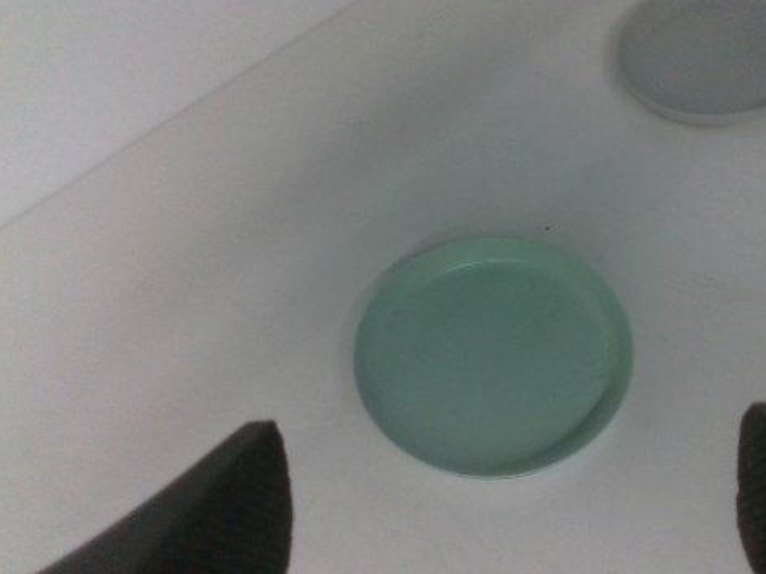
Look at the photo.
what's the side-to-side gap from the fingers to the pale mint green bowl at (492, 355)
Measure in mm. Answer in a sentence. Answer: In the left-right direction, the pale mint green bowl is displaced from the claw by 5 mm to the left.
